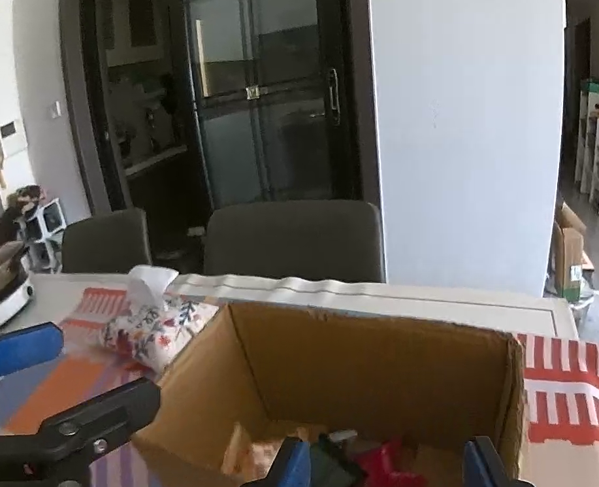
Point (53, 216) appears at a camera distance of 203.4 cm.
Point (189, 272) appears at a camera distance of 240.9 cm.
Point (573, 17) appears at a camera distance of 330.8 cm.
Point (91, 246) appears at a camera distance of 103.2 cm.
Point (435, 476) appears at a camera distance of 27.6 cm.
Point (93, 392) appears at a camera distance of 49.7 cm.
